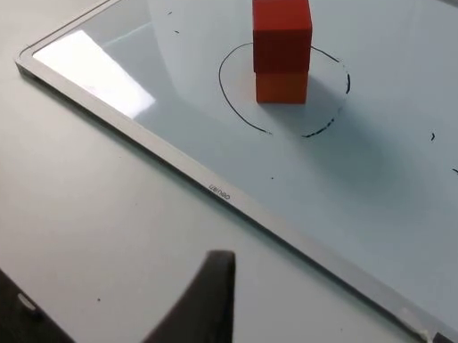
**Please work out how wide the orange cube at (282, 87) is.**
About 4.7 cm across.

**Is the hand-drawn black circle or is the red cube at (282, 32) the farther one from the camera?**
Looks like the hand-drawn black circle.

